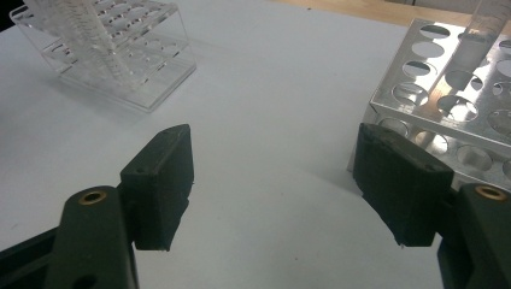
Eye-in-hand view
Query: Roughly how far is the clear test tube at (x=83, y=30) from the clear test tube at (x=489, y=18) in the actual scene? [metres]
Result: ~0.290m
